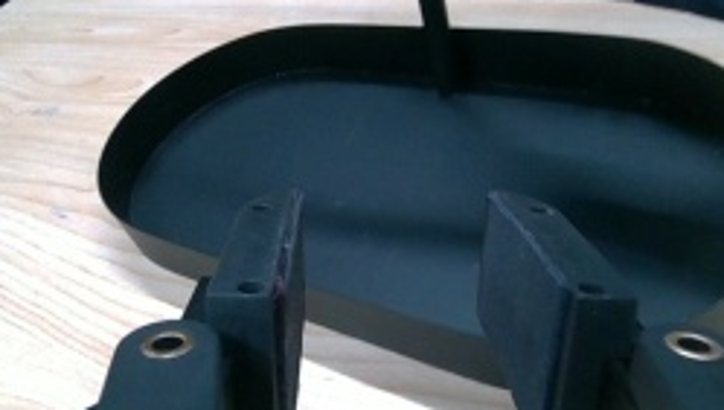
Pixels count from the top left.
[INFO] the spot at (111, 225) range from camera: 0.32 metres
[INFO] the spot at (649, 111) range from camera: 0.27 metres
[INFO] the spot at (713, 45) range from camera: 0.30 metres
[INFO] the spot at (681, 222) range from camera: 0.23 metres
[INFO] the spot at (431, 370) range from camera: 0.21 metres
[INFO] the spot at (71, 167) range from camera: 0.37 metres
